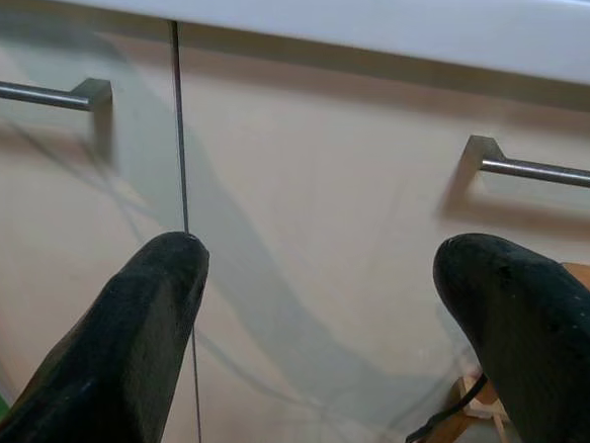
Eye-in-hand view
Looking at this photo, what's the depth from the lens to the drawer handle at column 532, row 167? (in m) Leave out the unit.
0.233
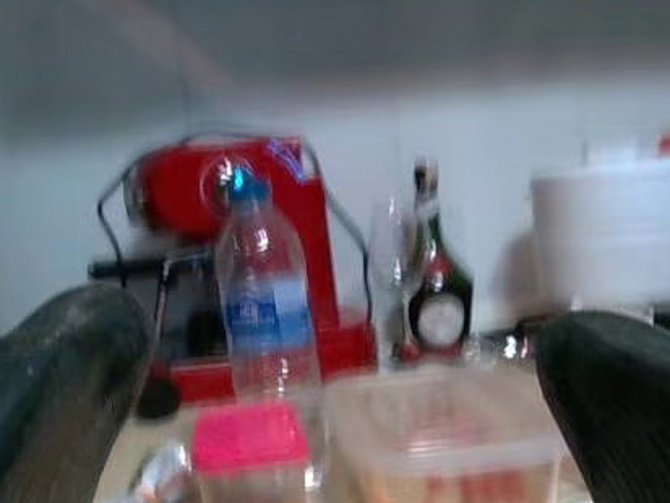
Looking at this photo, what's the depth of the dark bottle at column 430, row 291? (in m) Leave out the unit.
0.821
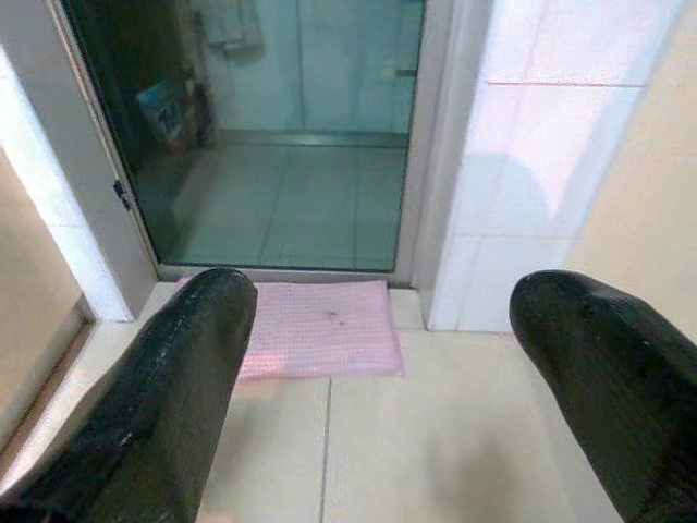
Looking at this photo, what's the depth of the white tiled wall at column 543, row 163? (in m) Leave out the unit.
0.703
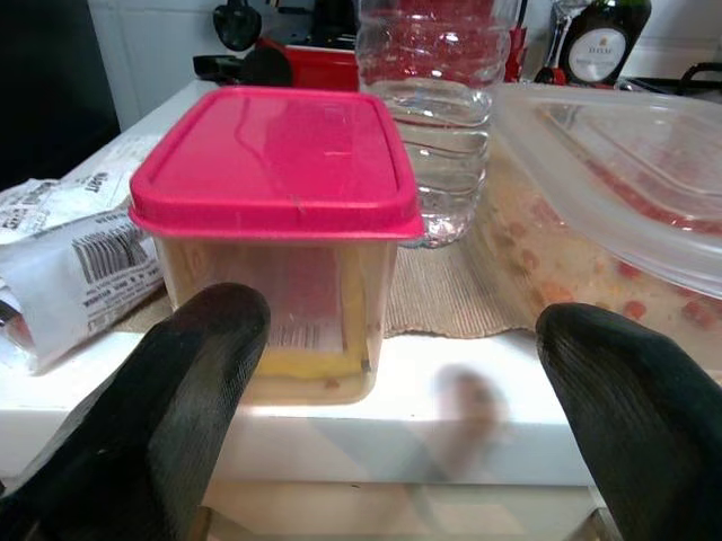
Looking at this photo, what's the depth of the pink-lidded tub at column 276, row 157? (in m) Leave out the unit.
0.121
